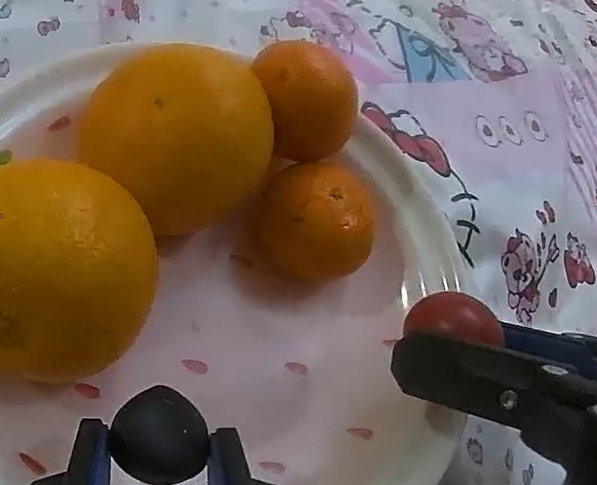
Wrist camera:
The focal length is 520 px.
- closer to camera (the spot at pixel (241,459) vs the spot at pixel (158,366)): the spot at pixel (241,459)
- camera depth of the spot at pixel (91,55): 17 cm
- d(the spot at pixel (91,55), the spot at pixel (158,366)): 12 cm
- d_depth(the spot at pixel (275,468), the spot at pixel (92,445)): 6 cm
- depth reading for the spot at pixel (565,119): 30 cm
